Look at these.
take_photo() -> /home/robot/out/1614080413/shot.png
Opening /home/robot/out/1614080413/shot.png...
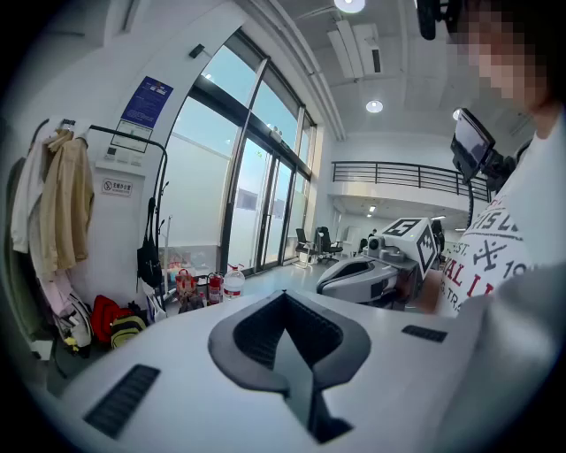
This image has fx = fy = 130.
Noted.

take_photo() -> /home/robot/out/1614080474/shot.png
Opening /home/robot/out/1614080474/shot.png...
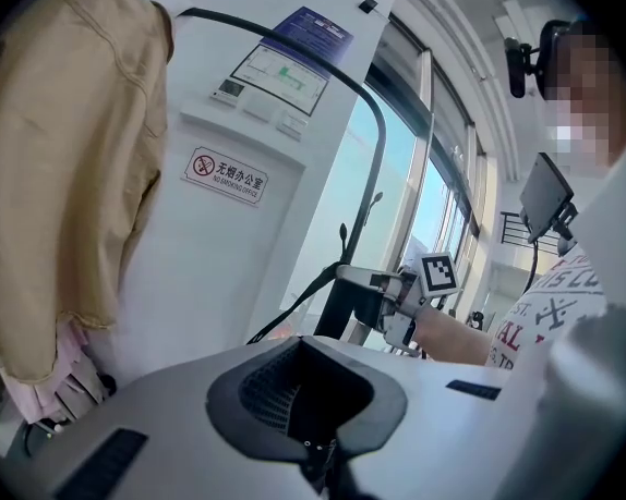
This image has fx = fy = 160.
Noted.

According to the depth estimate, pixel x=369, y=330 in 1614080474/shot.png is 4.5 feet from the camera.
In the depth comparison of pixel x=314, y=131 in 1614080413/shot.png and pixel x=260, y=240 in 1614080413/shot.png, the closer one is pixel x=260, y=240 in 1614080413/shot.png.
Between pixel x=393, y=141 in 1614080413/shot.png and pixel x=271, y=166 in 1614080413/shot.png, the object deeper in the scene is pixel x=393, y=141 in 1614080413/shot.png.
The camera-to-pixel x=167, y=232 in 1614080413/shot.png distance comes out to 3.5 feet.
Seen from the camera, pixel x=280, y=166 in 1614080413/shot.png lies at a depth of 9.1 feet.
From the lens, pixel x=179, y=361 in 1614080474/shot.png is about 1.4 feet away.
